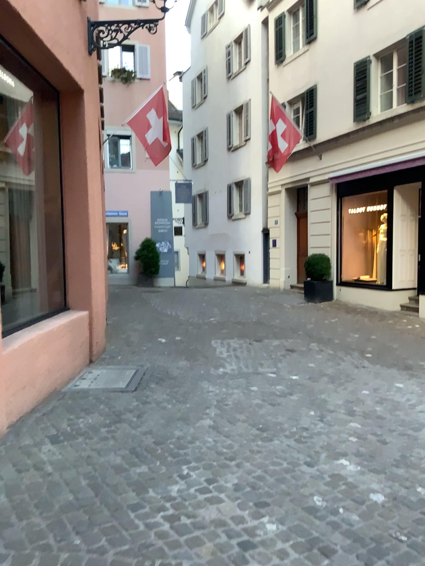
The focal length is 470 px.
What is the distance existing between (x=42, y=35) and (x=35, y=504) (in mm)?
3878

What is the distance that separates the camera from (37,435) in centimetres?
332

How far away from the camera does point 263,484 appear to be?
2754 millimetres

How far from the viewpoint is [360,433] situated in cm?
371

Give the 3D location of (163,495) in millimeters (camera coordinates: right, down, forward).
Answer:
(-260, 1191, 2570)

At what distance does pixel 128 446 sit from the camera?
319cm

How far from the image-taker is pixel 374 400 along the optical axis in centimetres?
463

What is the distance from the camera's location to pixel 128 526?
225 centimetres

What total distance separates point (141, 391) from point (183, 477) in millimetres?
1776

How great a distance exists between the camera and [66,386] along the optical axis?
4586mm

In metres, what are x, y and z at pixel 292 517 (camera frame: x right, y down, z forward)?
(0.41, 1.23, 2.42)

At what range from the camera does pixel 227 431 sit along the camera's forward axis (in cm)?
354

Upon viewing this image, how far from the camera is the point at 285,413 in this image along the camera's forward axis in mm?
4031

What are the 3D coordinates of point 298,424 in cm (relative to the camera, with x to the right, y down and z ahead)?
(70, 119, 379)

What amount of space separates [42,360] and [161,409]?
3.76 ft
